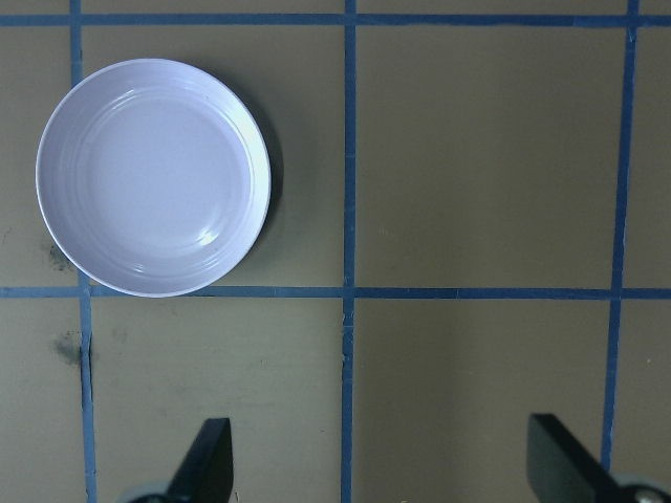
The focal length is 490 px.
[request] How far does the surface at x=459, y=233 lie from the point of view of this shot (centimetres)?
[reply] 42.8 cm
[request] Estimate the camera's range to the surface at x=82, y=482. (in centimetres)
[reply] 45.2 cm
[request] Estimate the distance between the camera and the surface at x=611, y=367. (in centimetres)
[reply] 43.6 cm
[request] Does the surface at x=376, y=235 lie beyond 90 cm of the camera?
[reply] no
